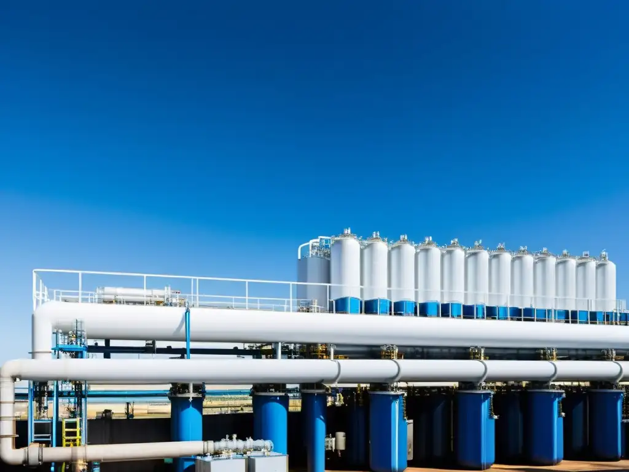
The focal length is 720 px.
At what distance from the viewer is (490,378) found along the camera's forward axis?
28.7m

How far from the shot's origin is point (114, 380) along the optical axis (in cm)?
2178

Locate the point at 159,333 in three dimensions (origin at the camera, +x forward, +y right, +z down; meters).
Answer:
(24.27, -5.25, 3.29)

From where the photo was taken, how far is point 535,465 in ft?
99.0

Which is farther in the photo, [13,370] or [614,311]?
[614,311]

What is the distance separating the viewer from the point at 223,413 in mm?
28875

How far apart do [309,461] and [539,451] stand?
417 inches

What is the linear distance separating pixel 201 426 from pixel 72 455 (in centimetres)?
530

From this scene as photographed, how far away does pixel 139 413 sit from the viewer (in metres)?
43.3

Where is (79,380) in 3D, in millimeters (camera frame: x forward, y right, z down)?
(21594, -7075, 4356)

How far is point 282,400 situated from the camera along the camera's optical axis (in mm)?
25703

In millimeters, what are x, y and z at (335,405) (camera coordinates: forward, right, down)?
(31062, 891, 7357)

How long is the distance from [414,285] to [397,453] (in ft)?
25.9

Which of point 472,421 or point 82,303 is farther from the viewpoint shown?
point 472,421

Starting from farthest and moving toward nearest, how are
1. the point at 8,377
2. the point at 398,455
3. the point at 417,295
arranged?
1. the point at 417,295
2. the point at 398,455
3. the point at 8,377

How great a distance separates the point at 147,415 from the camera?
3894 centimetres

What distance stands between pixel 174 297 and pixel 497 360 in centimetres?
1347

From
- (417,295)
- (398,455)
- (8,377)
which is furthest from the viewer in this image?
(417,295)

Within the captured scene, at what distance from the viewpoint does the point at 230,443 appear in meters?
22.7

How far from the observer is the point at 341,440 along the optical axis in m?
28.5

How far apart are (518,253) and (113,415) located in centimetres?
2026

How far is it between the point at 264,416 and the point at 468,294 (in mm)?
12148

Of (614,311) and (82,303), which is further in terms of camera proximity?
(614,311)
